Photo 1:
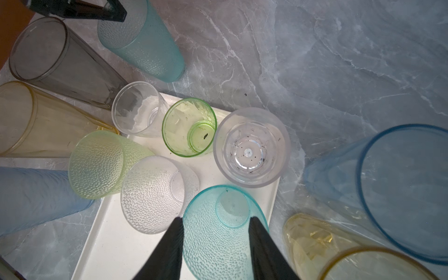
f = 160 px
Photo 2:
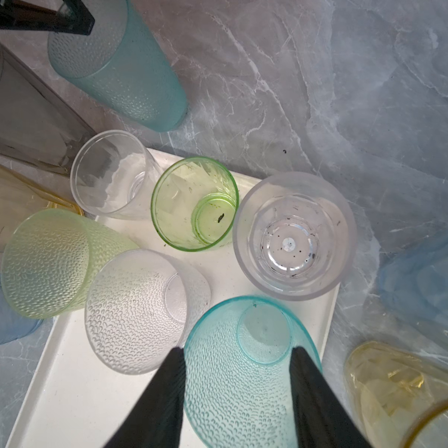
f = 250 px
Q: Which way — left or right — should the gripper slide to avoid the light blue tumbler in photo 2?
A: right
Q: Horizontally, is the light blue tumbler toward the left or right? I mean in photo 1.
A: left
